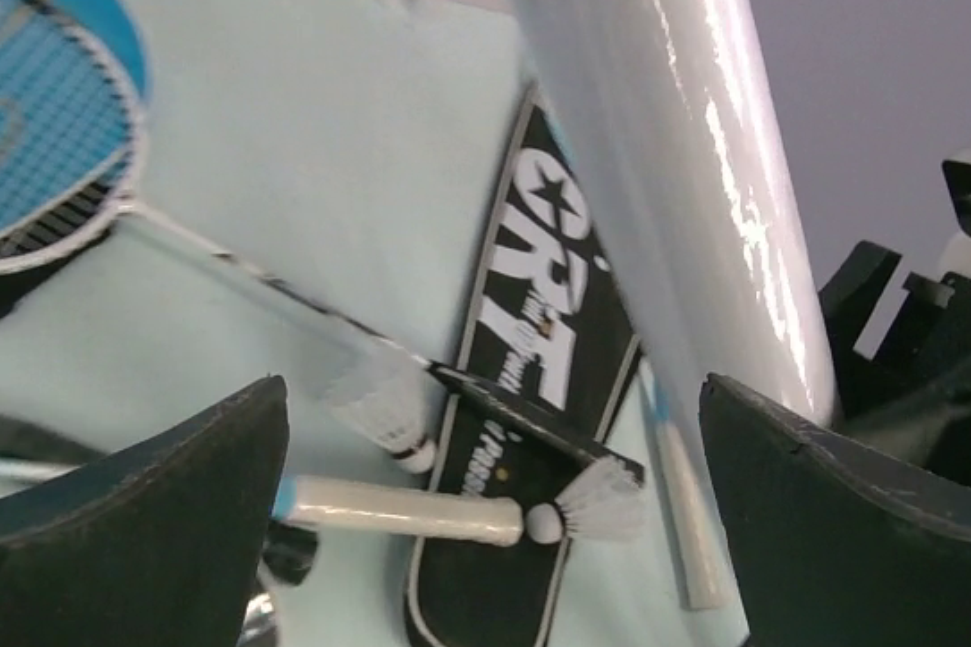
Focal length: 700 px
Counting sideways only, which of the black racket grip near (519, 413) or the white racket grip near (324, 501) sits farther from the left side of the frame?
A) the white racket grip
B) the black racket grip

B) the black racket grip

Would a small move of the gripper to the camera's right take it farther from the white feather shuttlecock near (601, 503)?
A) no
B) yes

A) no

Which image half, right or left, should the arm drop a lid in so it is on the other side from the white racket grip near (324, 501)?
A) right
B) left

A) right

